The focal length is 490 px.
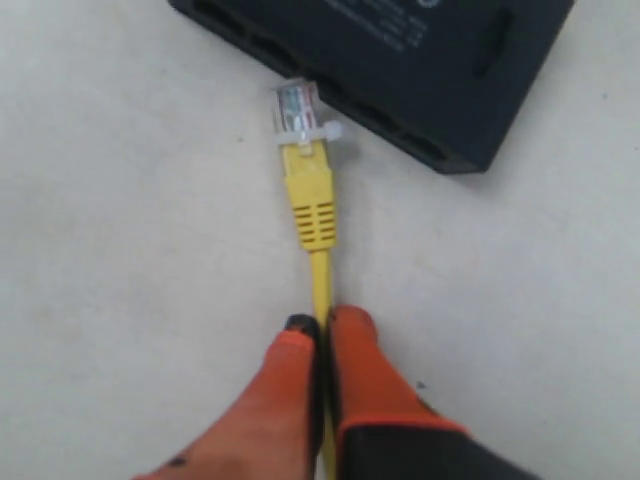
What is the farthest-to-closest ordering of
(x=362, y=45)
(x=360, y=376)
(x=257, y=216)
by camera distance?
(x=257, y=216) > (x=362, y=45) > (x=360, y=376)

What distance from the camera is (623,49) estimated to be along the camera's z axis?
152 mm

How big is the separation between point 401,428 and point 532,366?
98mm

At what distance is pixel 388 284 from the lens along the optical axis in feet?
0.458

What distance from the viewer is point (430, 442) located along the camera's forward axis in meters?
0.065

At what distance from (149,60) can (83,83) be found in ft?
0.055

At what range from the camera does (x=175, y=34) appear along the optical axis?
0.125m

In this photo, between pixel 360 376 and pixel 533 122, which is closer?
pixel 360 376

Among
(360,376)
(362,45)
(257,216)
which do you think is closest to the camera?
(360,376)

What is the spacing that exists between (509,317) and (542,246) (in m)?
0.024

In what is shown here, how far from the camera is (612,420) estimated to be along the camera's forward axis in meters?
0.157

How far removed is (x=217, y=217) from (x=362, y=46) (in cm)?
5.6

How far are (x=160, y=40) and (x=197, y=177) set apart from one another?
35mm

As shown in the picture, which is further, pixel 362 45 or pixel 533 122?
pixel 533 122

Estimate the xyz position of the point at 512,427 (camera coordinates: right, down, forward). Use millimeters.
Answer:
(58, 63, 150)

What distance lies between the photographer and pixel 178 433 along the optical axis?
0.130 metres

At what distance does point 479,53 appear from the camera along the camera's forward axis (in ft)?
0.380

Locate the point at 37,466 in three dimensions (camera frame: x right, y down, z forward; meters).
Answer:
(-0.069, 0.061, 0.122)

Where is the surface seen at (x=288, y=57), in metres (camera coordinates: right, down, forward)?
(-0.007, -0.038, 0.116)

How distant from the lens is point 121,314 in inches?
4.93

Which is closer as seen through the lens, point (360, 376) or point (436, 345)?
point (360, 376)

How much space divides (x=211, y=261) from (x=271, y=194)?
24 mm

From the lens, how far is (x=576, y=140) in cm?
15.0
